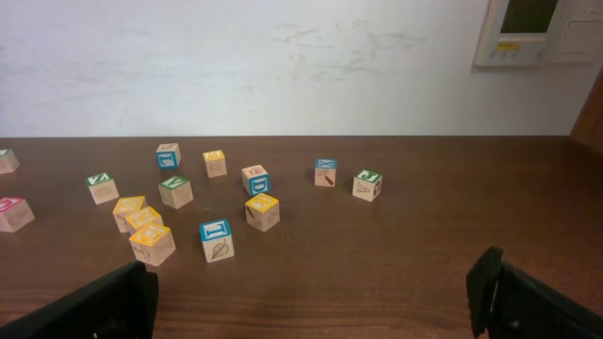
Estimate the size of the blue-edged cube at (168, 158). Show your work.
True size ≈ 4.0 cm
Edges: (168, 144), (168, 169)
Apparent size = 169 - 144 = 25 px
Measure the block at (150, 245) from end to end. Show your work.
True size ≈ 4.4 cm
Edges: (136, 257), (169, 231)
Apparent size = √((169 - 136)² + (257 - 231)²) = 42 px
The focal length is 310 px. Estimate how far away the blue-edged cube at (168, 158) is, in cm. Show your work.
Depth = focal length × true size / apparent size = 310 × 4.0 / 25 = 49.6 cm
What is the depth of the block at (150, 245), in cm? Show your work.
Depth = focal length × true size / apparent size = 310 × 4.4 / 42 = 32.5 cm
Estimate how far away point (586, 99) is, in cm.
59.6
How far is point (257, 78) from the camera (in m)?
0.572
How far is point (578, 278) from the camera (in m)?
0.308
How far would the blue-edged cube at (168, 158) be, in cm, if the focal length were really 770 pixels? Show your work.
Depth = focal length × true size / apparent size = 770 × 4.0 / 25 = 123.2 cm
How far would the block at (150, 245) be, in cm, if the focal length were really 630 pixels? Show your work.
Depth = focal length × true size / apparent size = 630 × 4.4 / 42 = 66.0 cm
